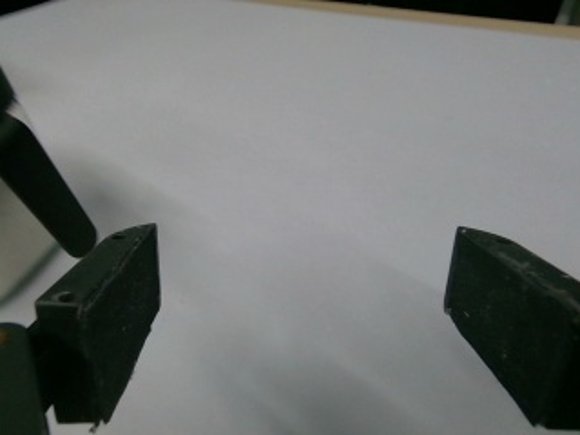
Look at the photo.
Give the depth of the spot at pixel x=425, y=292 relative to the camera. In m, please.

about 0.153 m

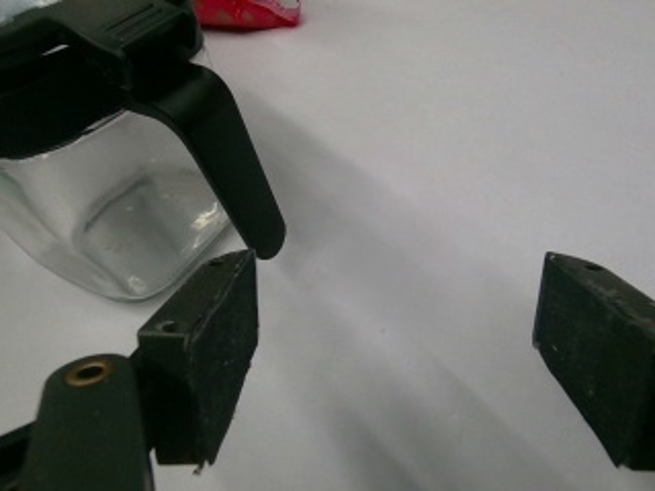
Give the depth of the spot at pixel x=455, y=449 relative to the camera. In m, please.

about 0.115 m

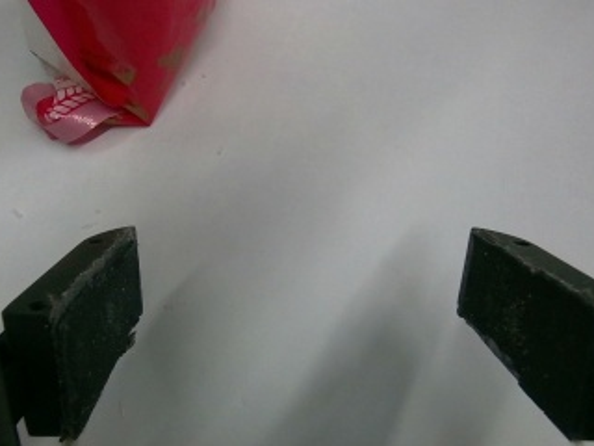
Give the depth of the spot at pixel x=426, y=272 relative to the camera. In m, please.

about 0.129 m

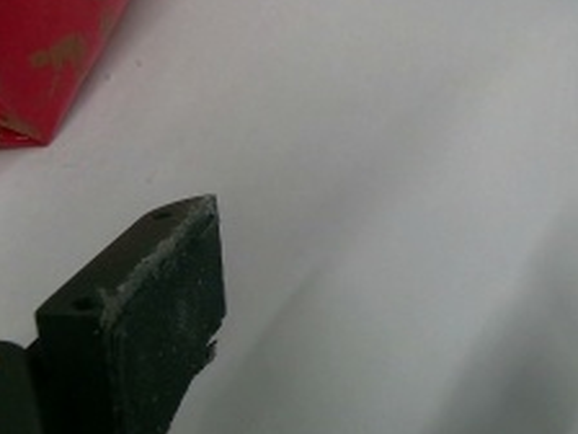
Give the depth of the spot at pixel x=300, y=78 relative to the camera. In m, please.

about 0.155 m

